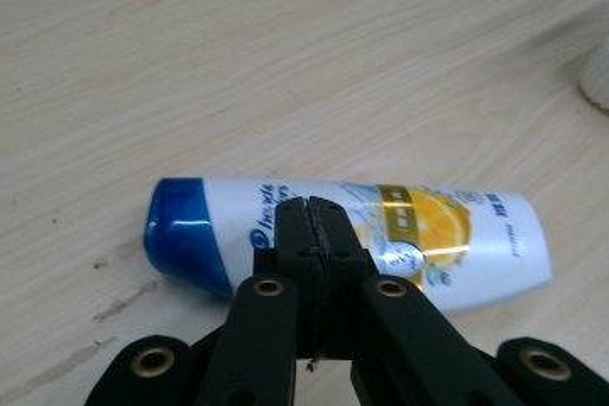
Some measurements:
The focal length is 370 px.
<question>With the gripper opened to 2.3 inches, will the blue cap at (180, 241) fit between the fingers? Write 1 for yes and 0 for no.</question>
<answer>1</answer>
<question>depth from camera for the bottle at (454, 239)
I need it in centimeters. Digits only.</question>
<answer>15</answer>
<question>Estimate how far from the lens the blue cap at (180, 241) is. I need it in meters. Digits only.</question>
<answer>0.15</answer>
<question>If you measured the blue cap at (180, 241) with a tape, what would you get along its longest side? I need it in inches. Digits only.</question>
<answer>2</answer>
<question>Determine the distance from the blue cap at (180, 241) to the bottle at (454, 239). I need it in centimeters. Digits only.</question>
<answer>11</answer>
